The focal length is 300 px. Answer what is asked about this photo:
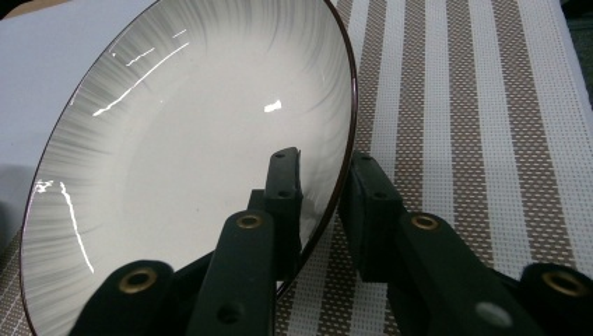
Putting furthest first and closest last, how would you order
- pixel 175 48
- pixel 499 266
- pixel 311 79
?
1. pixel 175 48
2. pixel 311 79
3. pixel 499 266

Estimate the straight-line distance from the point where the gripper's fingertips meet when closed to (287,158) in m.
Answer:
0.022

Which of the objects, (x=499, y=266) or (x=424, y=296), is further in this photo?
(x=499, y=266)

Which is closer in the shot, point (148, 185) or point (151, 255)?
point (151, 255)

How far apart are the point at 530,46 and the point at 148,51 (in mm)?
198

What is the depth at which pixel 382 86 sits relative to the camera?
0.156m

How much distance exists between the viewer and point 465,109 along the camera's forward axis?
0.133 metres

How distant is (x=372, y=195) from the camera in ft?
0.246

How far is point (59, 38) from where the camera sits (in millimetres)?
356

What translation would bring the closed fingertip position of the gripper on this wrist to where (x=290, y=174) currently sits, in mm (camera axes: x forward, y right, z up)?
(-25, -10, 7)

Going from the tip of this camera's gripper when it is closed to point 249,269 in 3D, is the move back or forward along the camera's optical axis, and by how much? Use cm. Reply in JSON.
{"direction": "back", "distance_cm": 5.8}

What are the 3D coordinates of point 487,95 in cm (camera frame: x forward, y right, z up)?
(13.4, 8.5, 3.2)

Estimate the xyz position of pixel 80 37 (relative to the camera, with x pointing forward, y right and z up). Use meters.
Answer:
(0.338, -0.241, 0.148)

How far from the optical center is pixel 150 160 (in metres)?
0.177

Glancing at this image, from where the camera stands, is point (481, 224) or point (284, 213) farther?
point (481, 224)

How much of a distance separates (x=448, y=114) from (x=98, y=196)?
191 millimetres

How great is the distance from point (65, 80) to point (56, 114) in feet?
0.168

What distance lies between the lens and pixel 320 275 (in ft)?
0.400

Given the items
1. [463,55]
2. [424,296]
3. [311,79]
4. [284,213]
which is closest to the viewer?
[424,296]

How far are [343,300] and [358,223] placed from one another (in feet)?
0.167

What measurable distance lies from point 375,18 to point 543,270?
0.170 metres

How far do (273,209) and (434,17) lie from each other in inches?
6.20

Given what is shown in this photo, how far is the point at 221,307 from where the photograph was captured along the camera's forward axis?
46mm

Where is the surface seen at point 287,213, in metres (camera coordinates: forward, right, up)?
(0.076, -0.002, -0.011)

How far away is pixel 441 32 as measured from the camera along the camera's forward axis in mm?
162

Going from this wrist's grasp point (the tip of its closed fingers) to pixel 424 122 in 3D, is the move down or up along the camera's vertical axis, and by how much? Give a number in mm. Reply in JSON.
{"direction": "up", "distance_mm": 29}

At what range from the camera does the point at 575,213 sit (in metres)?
0.102
